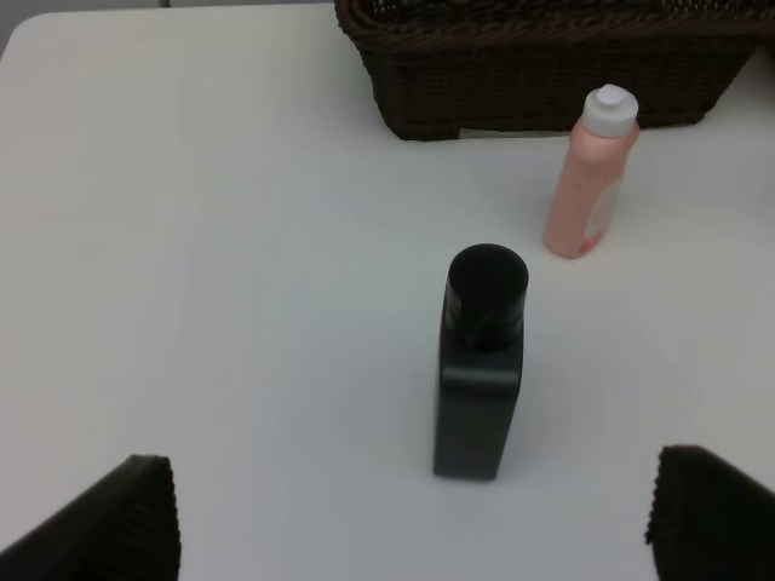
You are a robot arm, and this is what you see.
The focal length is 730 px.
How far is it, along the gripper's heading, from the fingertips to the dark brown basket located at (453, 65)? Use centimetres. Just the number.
39
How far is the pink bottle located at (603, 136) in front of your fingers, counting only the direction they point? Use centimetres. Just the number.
28
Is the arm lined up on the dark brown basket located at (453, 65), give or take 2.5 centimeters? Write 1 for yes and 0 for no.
0
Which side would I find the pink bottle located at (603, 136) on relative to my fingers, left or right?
right
